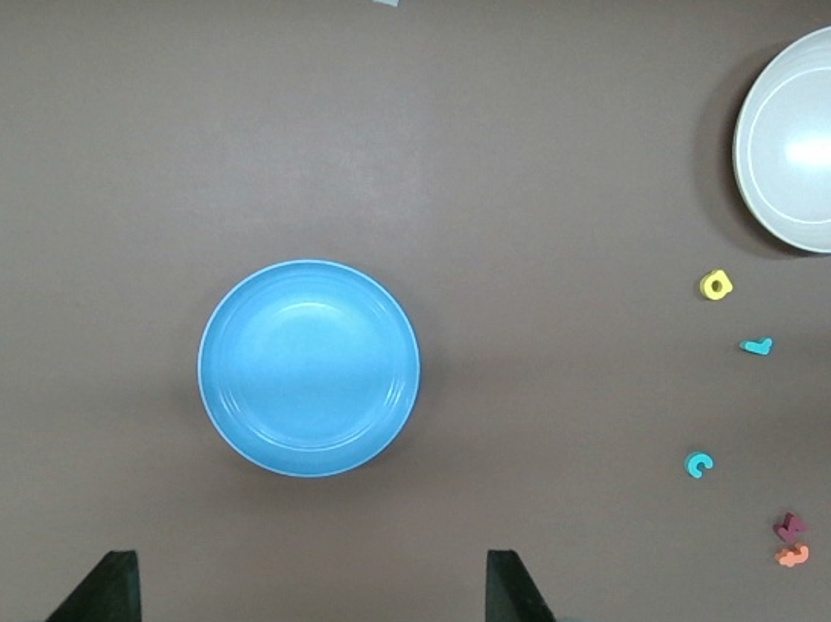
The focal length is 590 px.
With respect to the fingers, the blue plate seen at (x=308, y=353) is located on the left.
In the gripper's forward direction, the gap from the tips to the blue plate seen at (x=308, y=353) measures 15 inches.
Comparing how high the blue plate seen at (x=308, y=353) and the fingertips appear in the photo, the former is higher.
